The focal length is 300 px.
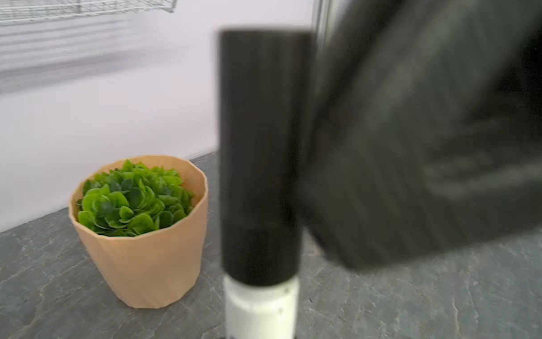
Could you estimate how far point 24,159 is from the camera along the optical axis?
0.414 metres

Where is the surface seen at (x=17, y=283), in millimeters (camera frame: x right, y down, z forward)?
(-306, 128, 339)

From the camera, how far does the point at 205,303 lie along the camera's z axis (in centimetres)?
34.3

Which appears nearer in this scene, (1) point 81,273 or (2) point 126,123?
(1) point 81,273

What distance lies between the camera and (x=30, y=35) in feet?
1.249

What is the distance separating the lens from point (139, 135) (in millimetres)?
523

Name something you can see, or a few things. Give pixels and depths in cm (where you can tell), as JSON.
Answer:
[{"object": "black cap", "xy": [262, 152]}, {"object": "plant pot", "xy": [147, 264], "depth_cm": 27.4}]

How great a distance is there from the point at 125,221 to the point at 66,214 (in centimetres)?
23.9

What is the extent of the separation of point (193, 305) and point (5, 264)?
0.253 metres

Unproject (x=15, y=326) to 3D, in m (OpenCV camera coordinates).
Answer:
(-0.274, 0.157, 0.299)

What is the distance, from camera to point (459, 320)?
0.356m

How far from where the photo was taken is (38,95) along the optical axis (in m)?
0.405

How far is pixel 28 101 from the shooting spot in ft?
1.307

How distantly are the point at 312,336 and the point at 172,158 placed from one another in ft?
0.796

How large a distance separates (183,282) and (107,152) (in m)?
0.283

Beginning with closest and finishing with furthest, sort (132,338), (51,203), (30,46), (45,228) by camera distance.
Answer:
1. (132,338)
2. (30,46)
3. (45,228)
4. (51,203)

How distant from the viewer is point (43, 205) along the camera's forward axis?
17.52 inches

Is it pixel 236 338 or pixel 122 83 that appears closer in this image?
pixel 236 338
